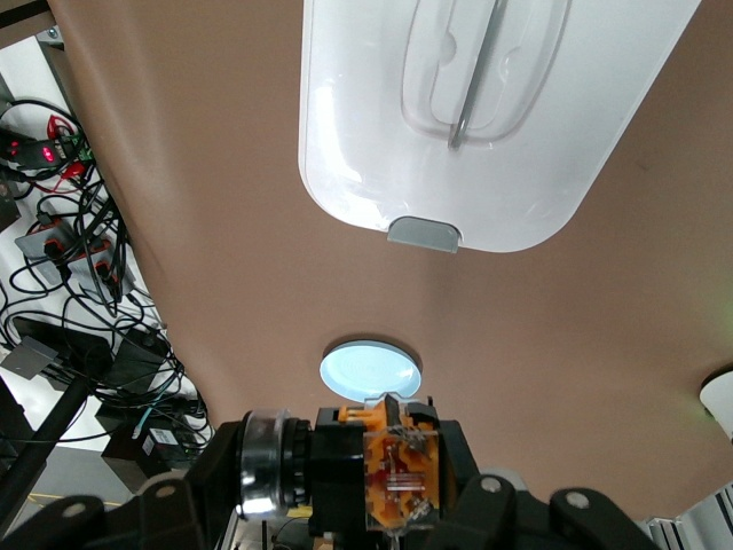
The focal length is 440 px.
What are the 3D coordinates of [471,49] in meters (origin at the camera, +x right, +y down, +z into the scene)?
(0.068, -0.150, 0.291)

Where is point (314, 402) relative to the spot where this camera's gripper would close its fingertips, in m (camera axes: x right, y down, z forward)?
(-0.104, 0.204, 0.763)

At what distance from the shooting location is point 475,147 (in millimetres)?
337

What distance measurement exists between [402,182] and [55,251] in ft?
1.940

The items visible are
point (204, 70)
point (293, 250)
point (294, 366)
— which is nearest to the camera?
point (204, 70)

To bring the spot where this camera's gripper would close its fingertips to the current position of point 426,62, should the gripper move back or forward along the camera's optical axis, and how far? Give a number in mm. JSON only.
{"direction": "forward", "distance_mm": 137}

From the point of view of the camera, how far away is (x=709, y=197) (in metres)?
0.512

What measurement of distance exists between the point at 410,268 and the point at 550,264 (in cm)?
19.2

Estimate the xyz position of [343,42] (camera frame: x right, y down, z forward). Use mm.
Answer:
(-18, -158, 298)

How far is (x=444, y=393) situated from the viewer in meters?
0.850

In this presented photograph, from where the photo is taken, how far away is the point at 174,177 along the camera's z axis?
0.571m

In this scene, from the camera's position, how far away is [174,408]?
98.4 centimetres

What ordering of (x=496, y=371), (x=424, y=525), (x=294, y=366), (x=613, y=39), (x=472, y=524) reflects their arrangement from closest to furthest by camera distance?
(x=472, y=524) < (x=424, y=525) < (x=613, y=39) < (x=496, y=371) < (x=294, y=366)

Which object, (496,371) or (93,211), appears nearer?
(93,211)

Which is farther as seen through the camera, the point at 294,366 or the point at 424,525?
the point at 294,366

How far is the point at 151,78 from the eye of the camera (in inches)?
19.05

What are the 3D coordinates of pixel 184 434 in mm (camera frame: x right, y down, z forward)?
(-445, 382, 1063)

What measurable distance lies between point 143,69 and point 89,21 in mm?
60

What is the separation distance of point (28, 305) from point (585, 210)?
0.926m

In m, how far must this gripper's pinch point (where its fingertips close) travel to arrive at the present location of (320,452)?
0.025

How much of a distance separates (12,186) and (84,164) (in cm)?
13.5

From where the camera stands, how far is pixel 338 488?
0.138 metres

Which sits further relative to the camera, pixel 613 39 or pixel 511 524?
pixel 613 39

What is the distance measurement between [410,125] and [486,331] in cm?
46.1

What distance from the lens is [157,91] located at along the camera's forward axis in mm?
494

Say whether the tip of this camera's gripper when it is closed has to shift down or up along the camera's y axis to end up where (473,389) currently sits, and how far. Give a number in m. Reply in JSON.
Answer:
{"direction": "down", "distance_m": 0.151}

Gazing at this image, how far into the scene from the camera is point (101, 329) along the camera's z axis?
0.828m
